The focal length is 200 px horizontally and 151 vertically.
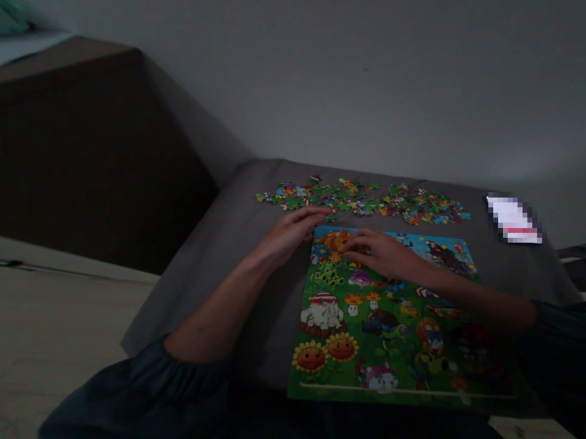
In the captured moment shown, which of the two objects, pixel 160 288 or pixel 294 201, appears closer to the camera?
pixel 160 288

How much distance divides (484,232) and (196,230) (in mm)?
569

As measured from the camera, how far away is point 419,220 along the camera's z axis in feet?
1.228

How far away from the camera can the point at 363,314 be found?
0.270 meters

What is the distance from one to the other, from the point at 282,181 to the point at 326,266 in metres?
0.266

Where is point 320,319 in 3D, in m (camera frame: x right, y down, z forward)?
(0.038, 0.186, 0.269)

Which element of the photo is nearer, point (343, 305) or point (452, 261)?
point (343, 305)

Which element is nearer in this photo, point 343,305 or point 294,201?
point 343,305

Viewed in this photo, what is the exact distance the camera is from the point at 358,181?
444 mm

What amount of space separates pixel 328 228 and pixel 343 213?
57 mm

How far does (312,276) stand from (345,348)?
0.419ft

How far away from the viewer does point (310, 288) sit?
0.981 ft

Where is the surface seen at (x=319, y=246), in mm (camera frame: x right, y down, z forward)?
(48, 64, 347)

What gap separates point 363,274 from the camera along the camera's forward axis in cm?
30.8

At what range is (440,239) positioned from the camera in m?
0.347

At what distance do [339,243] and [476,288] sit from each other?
20.5cm

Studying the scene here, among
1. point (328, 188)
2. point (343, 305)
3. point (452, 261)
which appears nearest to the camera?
point (343, 305)

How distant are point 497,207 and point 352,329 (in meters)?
0.504

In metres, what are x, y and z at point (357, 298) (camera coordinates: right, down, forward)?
(0.098, 0.162, 0.287)

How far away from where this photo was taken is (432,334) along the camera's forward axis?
0.808ft

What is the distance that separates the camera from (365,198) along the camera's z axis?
1.348 ft

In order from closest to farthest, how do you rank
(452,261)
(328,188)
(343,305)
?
(343,305), (452,261), (328,188)

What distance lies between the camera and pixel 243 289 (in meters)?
0.244
